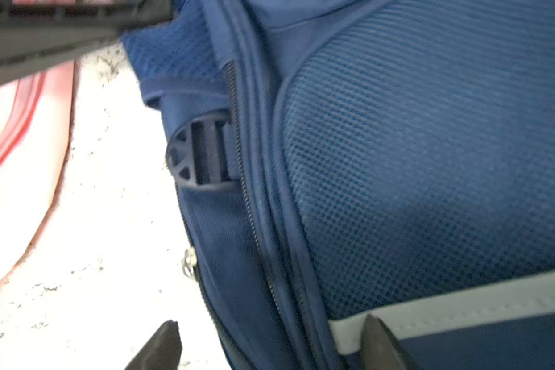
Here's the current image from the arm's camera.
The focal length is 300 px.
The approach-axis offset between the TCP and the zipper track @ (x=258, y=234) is 1.4 inches.
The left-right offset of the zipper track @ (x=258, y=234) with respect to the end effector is 0.3 inches to the left.
